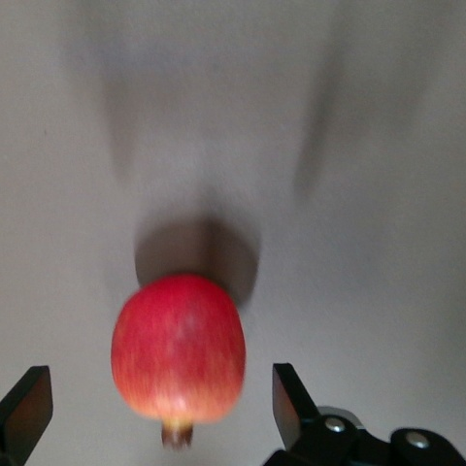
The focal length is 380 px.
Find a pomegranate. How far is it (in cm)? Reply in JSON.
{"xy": [178, 339], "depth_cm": 17.2}
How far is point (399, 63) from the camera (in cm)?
15.4
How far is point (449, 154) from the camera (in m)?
0.17
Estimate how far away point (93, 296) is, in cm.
24.9
